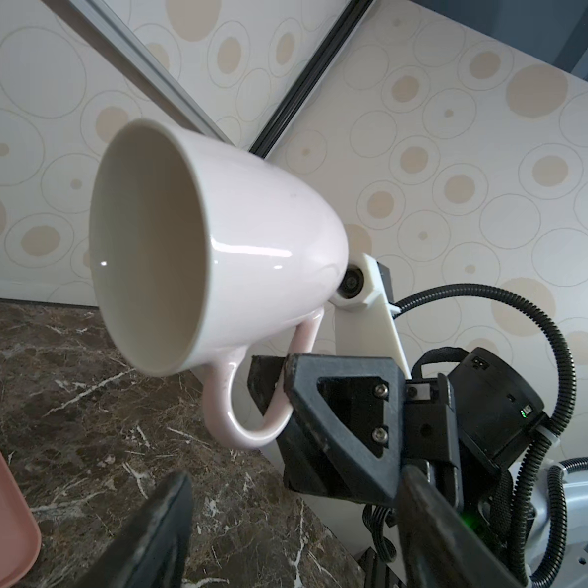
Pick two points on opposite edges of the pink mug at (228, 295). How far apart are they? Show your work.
True size ≈ 9.8 cm
Edge pixels: (89, 243), (317, 329)
Size in the image = √((317 - 89)² + (329 - 243)²) = 244 px
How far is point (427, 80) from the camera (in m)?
0.72
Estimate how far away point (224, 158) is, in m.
0.11
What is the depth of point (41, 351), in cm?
50.6
